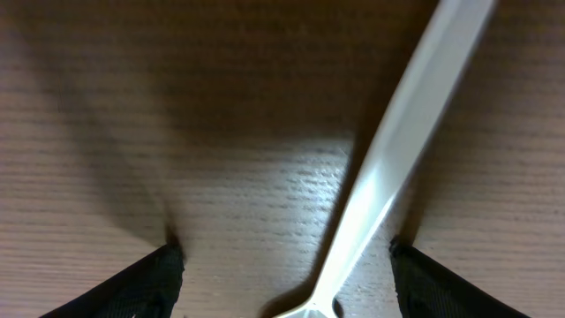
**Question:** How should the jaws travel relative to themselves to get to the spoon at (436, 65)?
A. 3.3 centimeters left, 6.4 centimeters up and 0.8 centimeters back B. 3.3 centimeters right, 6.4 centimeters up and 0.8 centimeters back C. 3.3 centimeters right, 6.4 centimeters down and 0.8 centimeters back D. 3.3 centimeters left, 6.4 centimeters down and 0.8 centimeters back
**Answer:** B

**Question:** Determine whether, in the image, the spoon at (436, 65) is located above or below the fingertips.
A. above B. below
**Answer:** A

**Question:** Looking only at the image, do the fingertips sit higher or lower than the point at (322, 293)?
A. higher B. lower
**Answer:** A

